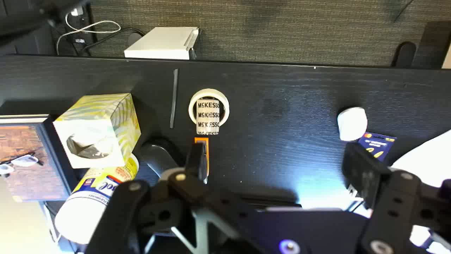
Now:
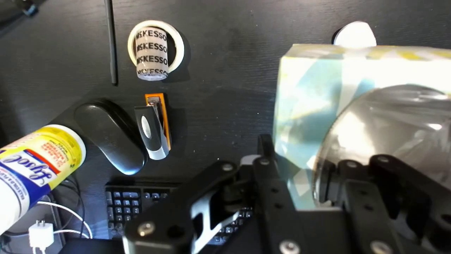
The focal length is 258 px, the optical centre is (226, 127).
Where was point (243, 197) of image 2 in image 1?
on the gripper
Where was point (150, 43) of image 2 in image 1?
[209, 113]
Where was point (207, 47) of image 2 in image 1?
[245, 110]
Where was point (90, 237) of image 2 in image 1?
hidden
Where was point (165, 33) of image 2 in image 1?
[218, 101]
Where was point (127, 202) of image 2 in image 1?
hidden
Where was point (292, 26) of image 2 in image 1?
[310, 102]
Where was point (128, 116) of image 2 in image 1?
[178, 149]
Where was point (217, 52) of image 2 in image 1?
[252, 113]
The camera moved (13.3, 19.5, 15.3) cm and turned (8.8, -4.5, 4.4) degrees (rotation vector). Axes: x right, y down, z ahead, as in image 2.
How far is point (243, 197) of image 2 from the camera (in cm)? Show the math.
Match in image 1: it moves with the camera, so can't triangulate
Estimated depth ≈ 12.4 cm
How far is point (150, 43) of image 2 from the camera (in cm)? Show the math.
Match in image 1: (209, 113)
Lens distortion: small
With the camera's turn undone = (209, 113) rotated by (-8.8, 4.5, -4.4) degrees = (230, 153)
Parallax in y = 153 - 43 = 110 px
Pixels from centre = 153 - 127 = 26 px
Depth = (focal length × move down - pixels from centre × move ahead) / parallax = (258 × 19.5 - 26 × 15.3) / 110 = (5031 - 397.8) / 110 = 4633.2 / 110 = 42.1 cm
